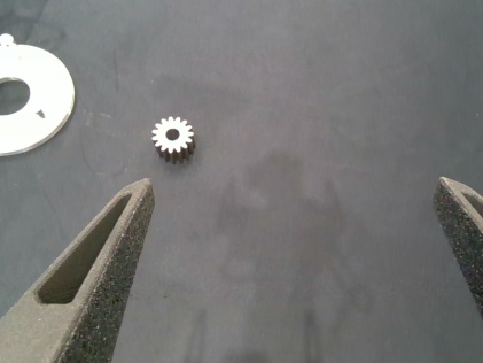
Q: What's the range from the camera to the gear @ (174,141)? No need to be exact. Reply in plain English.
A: Estimated at 0.38m.
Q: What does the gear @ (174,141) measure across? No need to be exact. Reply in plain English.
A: Just about 0.04m.
